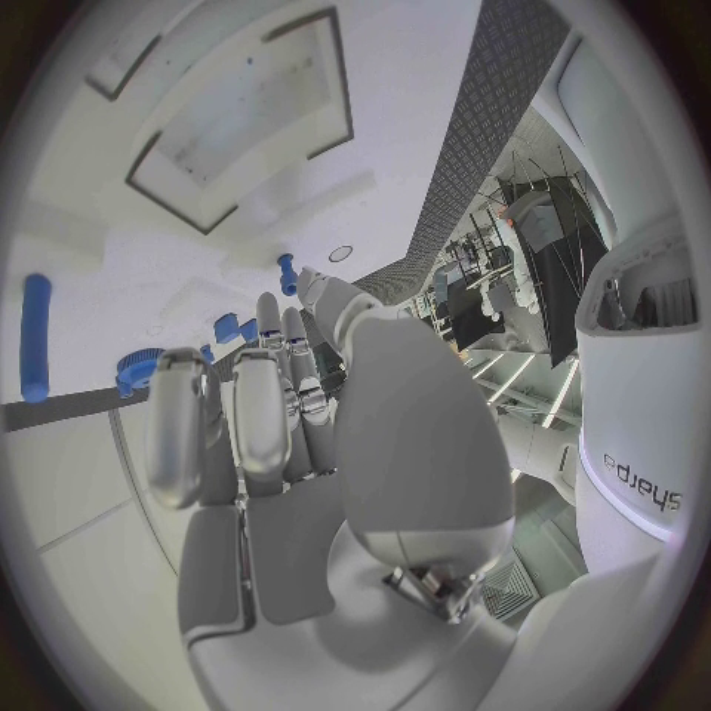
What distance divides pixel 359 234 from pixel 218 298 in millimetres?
124

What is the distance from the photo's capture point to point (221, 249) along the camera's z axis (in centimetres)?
9.9

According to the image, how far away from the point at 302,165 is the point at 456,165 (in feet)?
0.403

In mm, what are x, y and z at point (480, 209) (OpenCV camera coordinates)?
(1459, -1288, 1691)

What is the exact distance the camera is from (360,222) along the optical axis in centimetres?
14.1

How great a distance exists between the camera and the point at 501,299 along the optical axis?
1.922 meters

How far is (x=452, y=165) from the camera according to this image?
0.115 meters

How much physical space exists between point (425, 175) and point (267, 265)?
0.422ft

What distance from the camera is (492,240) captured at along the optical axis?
2013 mm

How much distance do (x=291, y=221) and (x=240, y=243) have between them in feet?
0.107

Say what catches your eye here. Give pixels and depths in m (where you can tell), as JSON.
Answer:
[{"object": "small peg", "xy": [288, 273], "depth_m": 0.130}, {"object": "blue cylinder", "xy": [36, 335]}]

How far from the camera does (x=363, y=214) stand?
0.133 m

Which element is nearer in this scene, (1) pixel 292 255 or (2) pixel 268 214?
(2) pixel 268 214

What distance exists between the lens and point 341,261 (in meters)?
0.184

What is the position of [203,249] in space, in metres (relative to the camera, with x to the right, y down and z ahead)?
(-0.084, -0.049, 0.091)

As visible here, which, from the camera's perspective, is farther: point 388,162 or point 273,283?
point 273,283

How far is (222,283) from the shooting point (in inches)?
4.98

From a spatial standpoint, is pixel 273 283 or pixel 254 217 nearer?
pixel 254 217
